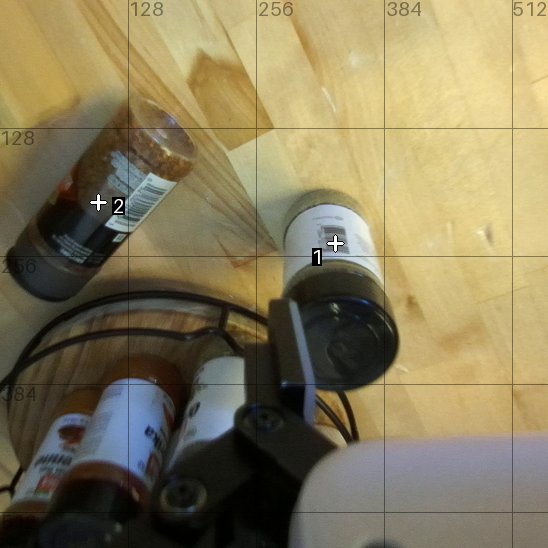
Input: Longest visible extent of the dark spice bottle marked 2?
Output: Approximately 11.6 centimeters.
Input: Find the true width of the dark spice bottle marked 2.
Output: It measures about 4.0 centimeters.
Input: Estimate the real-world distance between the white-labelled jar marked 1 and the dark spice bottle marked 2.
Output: It comes to 11.1 centimeters.
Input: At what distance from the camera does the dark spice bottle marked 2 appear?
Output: Around 24.9 centimeters.
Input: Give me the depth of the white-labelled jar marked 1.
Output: Maybe 22.1 centimeters.
